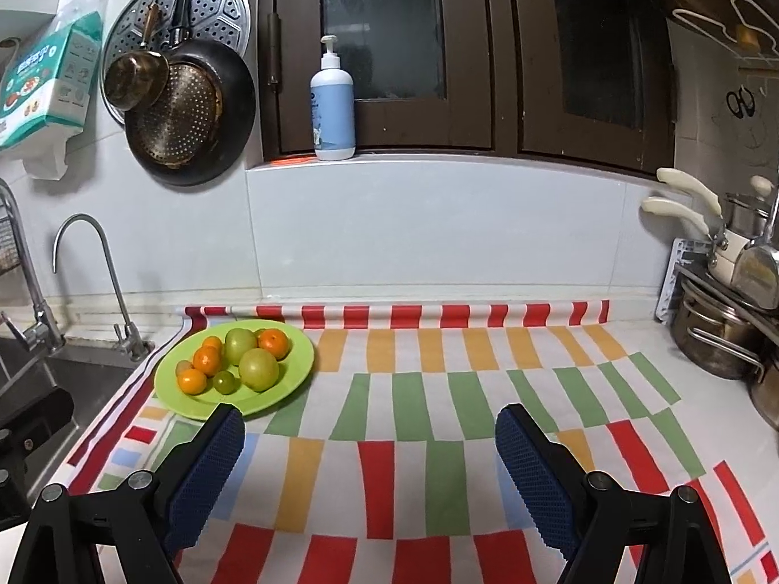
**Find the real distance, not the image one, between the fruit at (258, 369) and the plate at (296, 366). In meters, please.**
Straight line: 0.059 m.

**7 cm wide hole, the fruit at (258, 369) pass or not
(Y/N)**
Y

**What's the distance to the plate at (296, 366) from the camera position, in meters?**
It's 0.432 m away.

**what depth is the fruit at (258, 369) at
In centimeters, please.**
38.6 cm.

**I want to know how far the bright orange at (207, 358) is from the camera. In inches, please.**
Around 16.3 in.

